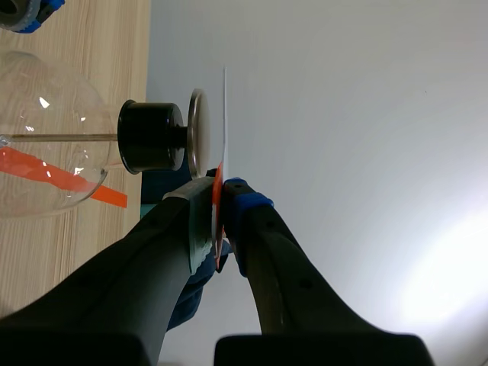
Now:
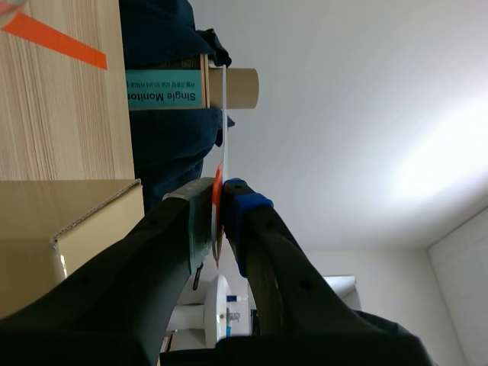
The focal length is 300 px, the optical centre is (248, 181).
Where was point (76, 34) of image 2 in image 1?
[108, 183]
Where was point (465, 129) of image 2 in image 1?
[461, 246]
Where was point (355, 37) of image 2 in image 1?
[341, 169]
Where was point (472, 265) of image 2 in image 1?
out of view
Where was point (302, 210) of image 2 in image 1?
hidden
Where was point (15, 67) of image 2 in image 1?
[60, 214]
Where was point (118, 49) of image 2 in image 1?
[138, 189]
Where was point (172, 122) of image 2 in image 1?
hidden
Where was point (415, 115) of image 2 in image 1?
[409, 234]
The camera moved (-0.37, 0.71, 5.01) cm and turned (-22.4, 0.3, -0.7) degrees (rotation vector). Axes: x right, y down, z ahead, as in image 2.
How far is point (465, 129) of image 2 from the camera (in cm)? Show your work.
In image 1: (461, 246)
Lens distortion: small
With the camera's turn undone = (461, 246) rotated by (22.4, -0.3, 0.7) degrees = (457, 130)
Shift in x = 457 - 465 = -8 px, too small to triangulate
Estimated depth ~ 128.8 cm
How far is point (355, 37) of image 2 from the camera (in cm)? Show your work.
In image 1: (341, 169)
Lens distortion: small
With the camera's turn undone = (341, 169) rotated by (22.4, -0.3, 0.7) degrees = (349, 45)
Shift in y = 45 - 37 = 8 px, too small to triangulate
Estimated depth ~ 95.8 cm
